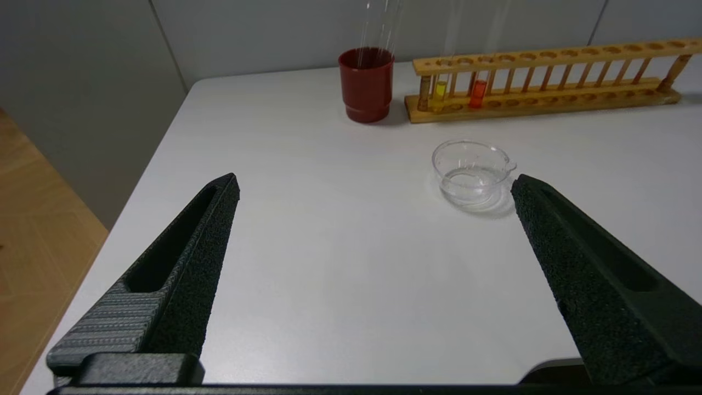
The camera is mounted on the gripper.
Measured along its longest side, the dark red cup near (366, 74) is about 11.2 cm.
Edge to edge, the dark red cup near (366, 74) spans 7.3 cm.
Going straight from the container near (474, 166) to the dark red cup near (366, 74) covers 19.0 cm.
